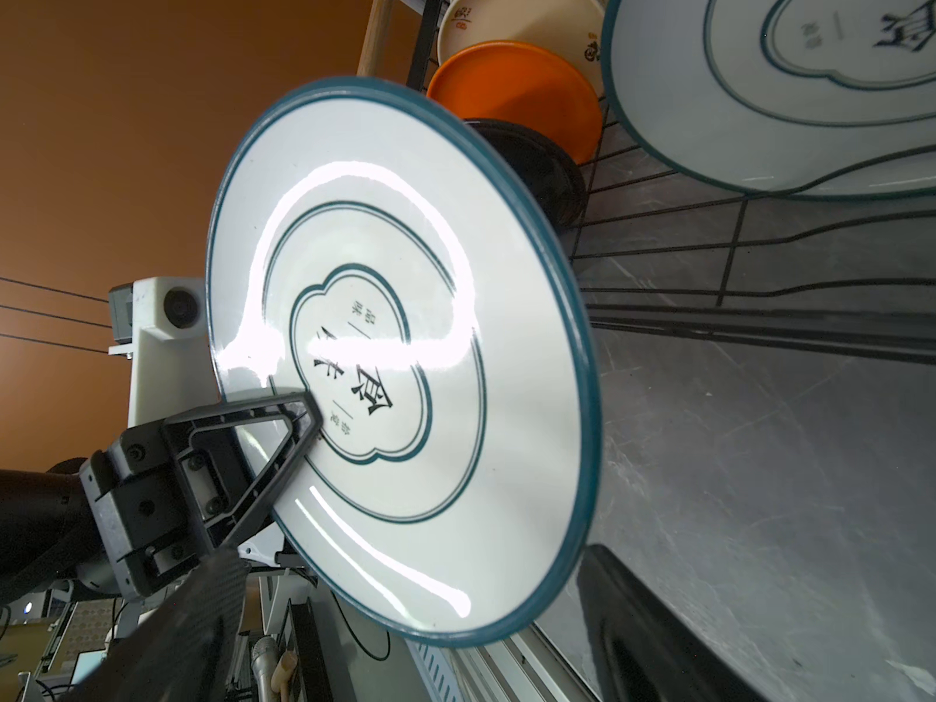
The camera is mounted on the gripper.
Of the white plate at 392,293 and the dish rack at 864,279, the object located farther from the end-effector's fingertips is the dish rack.
Which way the dish rack at 864,279 moves to reach the orange plate at 509,81, left or right in the image: left.
Against the dish rack at 864,279, in depth from the camera, the orange plate at 509,81 is farther.
the on-screen vertical direction for getting the dish rack at 864,279 to the orange plate at 509,81 is up
